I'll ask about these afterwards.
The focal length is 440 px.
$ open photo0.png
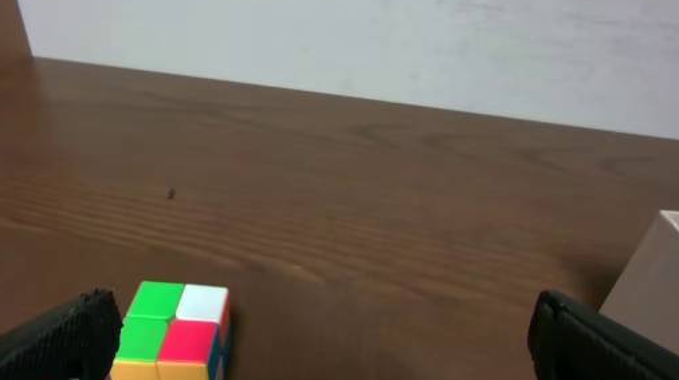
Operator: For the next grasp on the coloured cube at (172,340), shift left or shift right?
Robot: Left.
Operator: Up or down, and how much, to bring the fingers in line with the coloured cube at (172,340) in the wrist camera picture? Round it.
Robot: Jog 4 inches down.
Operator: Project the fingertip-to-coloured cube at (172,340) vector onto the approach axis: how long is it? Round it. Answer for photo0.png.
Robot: Looks like 3 inches.
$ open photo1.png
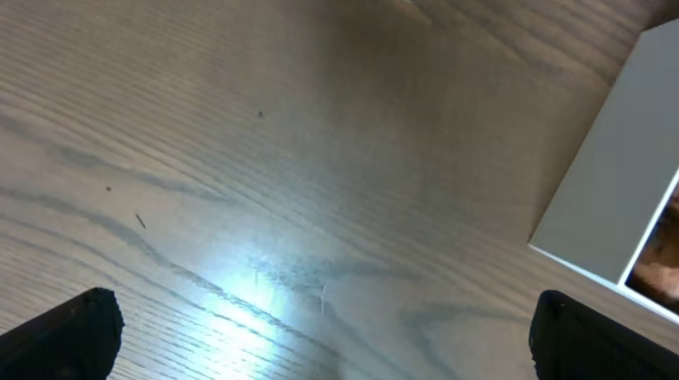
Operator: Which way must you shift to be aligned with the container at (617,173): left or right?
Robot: Right, as far as I can tell.
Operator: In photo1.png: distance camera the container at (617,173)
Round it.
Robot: Roughly 10 inches from the viewpoint.
